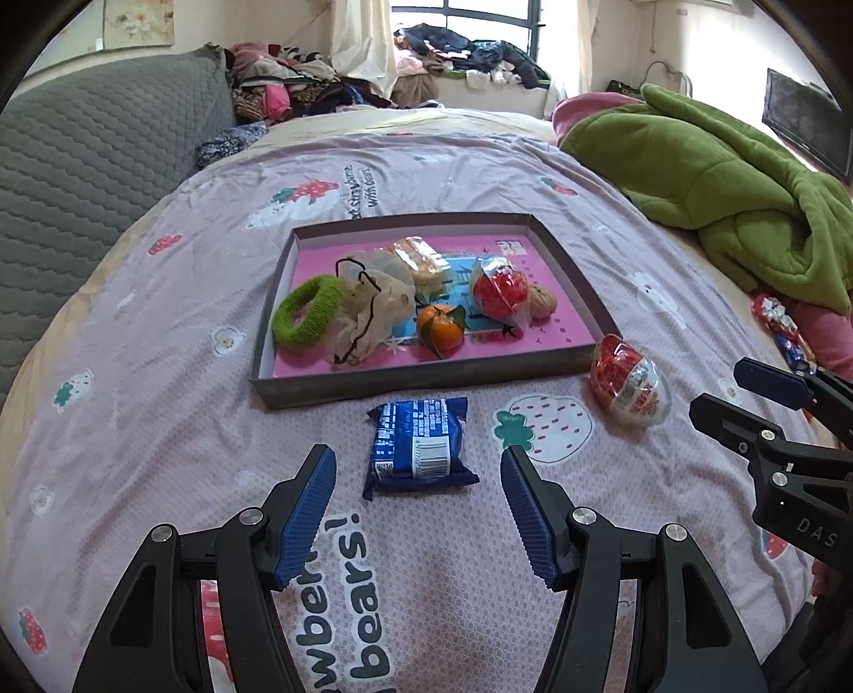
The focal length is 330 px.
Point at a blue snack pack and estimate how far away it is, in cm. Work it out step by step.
Location: (419, 434)
Edges: (407, 400), (421, 490)
Size in pixels = sqrt((421 - 407)**2 + (490 - 400)**2) = 91 px
Physical size ~ 5.7 cm
Depth = focal length * physical size / size in pixels = 330 * 5.7 / 91 = 20.7 cm
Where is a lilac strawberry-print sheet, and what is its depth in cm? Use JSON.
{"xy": [152, 427], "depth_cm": 20.3}
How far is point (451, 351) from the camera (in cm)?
26.5
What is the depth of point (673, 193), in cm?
44.2
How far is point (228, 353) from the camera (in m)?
0.258
